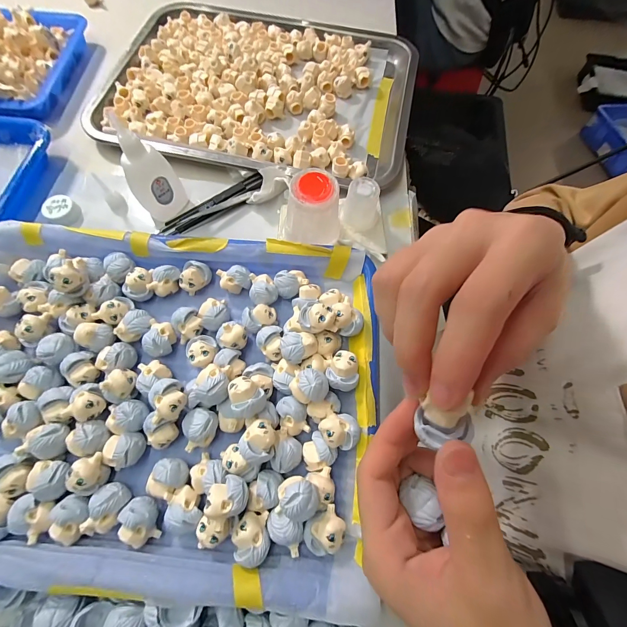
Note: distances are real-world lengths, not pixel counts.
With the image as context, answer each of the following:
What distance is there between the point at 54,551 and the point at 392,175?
402 millimetres

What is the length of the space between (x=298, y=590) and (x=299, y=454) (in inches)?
2.93

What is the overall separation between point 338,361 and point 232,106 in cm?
31.2

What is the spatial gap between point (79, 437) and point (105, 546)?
7.3 cm

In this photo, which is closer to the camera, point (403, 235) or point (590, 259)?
point (590, 259)

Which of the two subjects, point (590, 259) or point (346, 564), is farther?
point (590, 259)

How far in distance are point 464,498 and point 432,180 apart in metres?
0.504

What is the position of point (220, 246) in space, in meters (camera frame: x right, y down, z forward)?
(-0.081, -0.058, 0.263)

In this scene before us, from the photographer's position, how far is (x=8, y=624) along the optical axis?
19.0 cm

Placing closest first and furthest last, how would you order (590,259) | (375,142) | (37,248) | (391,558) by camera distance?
(391,558) < (590,259) < (37,248) < (375,142)

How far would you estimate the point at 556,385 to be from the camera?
0.592 ft

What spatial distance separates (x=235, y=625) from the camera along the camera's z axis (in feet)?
0.592

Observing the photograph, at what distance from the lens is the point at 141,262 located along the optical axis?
0.279 m

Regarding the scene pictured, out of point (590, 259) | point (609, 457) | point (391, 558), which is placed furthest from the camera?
point (590, 259)

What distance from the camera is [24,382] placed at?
0.228 meters

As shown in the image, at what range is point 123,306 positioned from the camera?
0.815 feet

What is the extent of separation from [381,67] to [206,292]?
1.240 ft

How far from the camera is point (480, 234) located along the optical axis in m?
0.124

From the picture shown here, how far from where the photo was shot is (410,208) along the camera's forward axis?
1.054 feet

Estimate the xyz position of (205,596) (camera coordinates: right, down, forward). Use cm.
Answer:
(-6.4, 16.8, 18.0)

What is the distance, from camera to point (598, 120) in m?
1.288

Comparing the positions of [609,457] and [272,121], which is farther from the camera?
[272,121]

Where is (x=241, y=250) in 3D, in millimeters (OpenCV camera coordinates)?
(-63, -55, 265)
